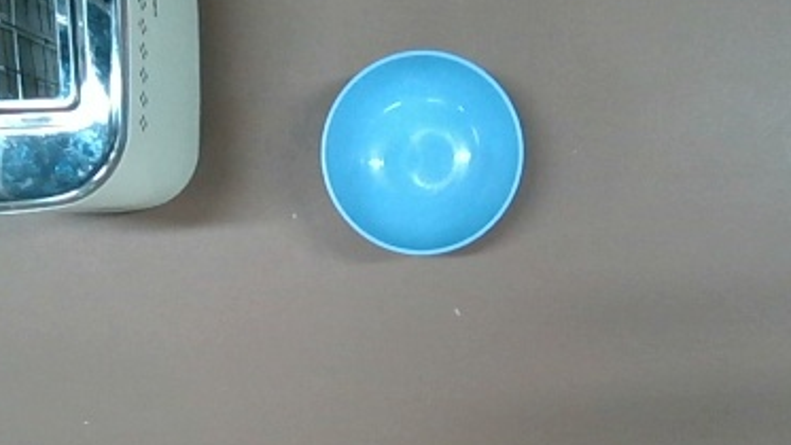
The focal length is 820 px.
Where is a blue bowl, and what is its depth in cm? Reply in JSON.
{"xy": [420, 155], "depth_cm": 58.9}
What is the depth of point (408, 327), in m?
0.62
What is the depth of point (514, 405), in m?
0.62
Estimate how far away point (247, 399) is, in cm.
62.8
